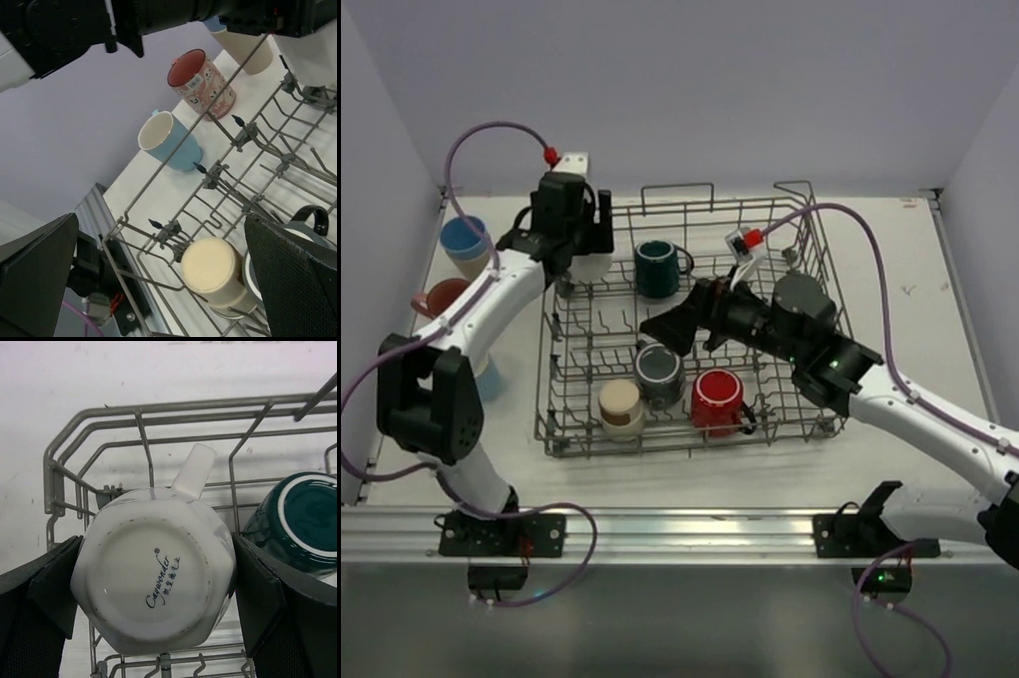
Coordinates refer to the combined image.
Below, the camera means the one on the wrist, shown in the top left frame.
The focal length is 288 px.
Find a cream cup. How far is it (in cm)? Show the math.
Position in the image: (215, 272)
Endpoints: (202, 238), (227, 314)
Apparent span = sqrt((227 - 202)**2 + (314 - 238)**2) = 80 px
Actual span ~ 8.9 cm
Depth = focal length * actual span / apparent span = 288 * 8.9 / 80 = 32.0 cm
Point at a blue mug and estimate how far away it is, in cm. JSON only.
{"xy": [167, 142], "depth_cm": 48.6}
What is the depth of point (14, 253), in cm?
9.0
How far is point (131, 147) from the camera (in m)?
0.756
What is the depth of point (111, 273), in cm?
51.4
